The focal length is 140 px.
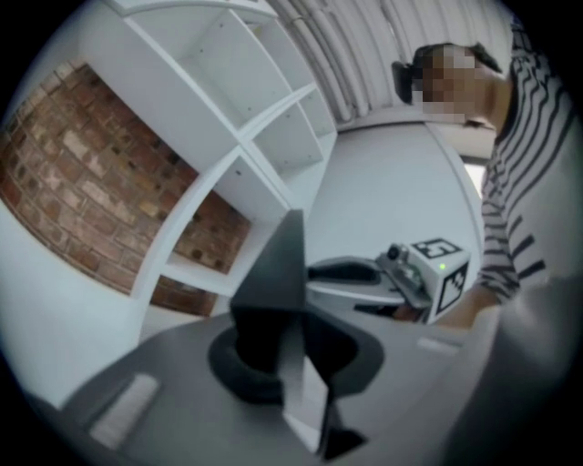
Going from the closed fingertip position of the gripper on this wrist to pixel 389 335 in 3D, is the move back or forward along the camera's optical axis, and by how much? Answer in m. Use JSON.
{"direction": "back", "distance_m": 0.068}

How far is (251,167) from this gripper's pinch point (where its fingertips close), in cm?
26.3

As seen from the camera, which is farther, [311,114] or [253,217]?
[311,114]

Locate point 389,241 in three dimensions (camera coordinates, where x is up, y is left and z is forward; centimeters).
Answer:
(-4.7, -47.4, 60.1)

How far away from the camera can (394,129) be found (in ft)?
3.376

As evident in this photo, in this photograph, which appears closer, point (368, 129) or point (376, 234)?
point (376, 234)

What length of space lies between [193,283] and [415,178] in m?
1.159

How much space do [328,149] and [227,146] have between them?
21.03 inches

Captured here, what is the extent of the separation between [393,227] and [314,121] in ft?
2.395

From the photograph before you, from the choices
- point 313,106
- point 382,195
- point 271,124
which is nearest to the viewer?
point 271,124

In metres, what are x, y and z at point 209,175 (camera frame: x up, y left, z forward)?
(0.098, 0.144, 0.204)

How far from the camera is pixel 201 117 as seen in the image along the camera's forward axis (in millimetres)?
190

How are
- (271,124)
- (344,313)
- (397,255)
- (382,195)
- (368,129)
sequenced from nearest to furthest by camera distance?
(344,313), (397,255), (271,124), (382,195), (368,129)

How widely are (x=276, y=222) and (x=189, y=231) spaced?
0.318 meters

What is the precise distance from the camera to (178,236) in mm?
165

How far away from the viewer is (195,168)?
359 mm

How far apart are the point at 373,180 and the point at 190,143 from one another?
100.1 cm

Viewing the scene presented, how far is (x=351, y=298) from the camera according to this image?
11.6 cm

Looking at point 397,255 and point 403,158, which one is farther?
point 403,158

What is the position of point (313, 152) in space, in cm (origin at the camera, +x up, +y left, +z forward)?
(34.6, -8.6, 54.2)

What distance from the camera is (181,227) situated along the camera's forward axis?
16.9 cm

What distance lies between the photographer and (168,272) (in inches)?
5.99

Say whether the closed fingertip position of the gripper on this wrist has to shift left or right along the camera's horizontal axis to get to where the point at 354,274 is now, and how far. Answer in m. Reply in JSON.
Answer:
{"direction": "right", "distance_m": 0.076}

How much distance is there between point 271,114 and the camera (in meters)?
0.286

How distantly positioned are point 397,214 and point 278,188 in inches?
26.89

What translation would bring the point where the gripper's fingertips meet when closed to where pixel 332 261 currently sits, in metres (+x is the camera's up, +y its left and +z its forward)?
(0.014, -0.043, 0.067)

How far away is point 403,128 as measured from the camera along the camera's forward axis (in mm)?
984
